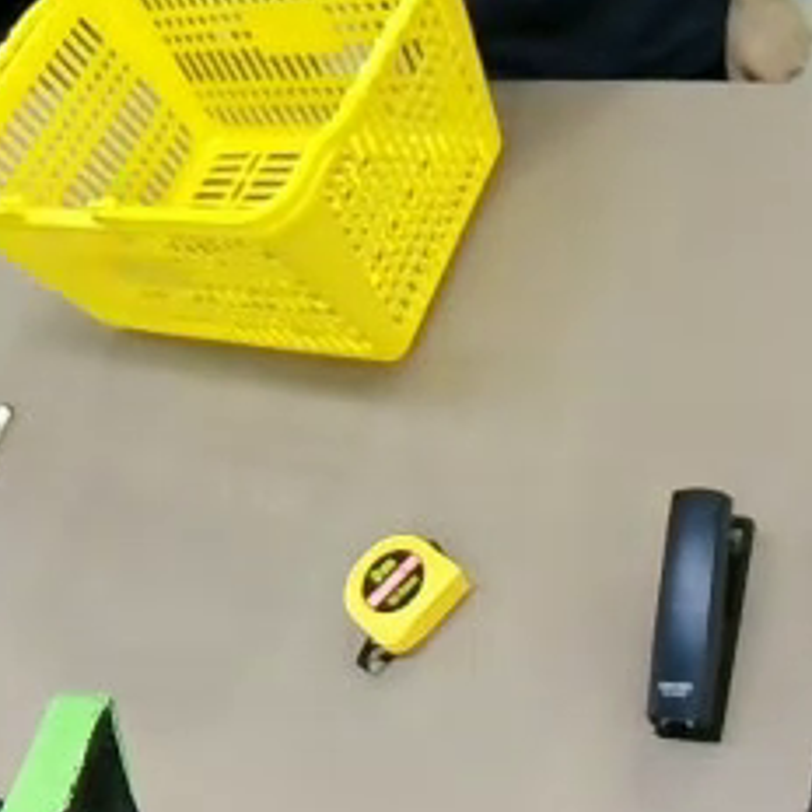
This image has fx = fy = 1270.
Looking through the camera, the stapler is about 57.5 cm away.
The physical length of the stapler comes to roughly 12.0 cm.
